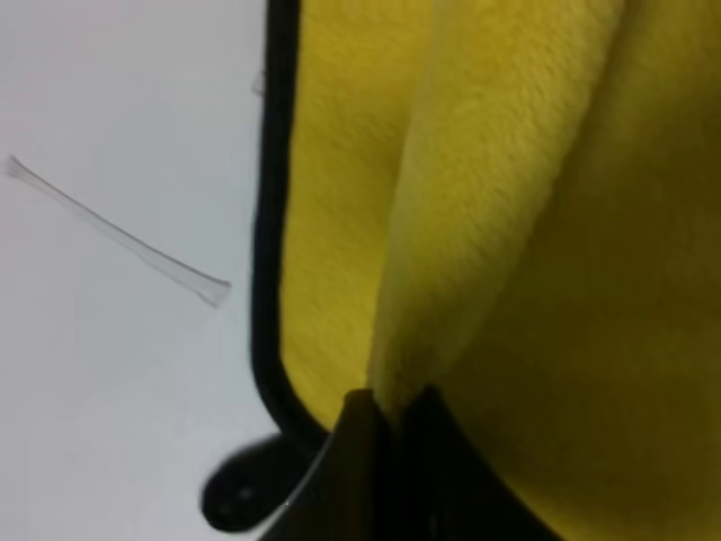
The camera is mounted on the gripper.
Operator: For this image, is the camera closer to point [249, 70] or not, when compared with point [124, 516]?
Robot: yes
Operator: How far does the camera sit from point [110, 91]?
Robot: 7.5 inches
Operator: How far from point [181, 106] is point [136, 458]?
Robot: 4.1 inches
